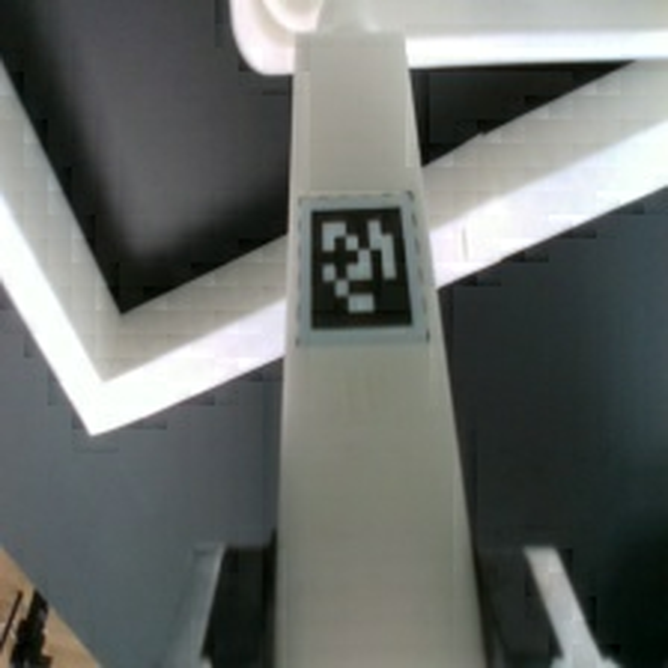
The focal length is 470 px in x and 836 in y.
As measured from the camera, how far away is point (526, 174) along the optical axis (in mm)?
210

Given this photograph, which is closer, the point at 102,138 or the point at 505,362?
the point at 102,138

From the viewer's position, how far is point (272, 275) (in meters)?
0.238

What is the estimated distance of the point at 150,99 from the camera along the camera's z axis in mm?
219

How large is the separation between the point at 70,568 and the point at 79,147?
0.742 feet

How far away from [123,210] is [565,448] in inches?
11.42

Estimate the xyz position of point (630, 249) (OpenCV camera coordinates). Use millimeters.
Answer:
(160, -25, 260)

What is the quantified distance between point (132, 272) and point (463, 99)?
0.180m

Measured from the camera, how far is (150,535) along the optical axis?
1.163ft

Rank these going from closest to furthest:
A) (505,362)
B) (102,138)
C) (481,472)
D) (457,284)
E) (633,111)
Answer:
(633,111), (102,138), (457,284), (505,362), (481,472)

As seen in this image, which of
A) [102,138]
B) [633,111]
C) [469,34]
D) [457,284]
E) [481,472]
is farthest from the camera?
[481,472]

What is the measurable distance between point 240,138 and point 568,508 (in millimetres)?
283

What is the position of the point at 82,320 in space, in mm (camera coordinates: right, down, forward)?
(-129, -2, 237)

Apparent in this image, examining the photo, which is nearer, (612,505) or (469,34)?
(469,34)

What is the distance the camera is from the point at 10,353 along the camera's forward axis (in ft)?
0.911

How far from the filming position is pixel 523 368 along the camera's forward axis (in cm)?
29.5

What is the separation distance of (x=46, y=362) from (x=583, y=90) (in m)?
0.303

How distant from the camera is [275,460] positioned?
0.322 metres

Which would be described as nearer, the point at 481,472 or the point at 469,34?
the point at 469,34

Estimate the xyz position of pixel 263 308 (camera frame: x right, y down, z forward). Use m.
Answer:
(-0.037, -0.006, 0.231)

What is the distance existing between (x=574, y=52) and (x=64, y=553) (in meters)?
0.383

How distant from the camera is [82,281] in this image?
240 mm

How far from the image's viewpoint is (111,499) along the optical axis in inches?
13.23
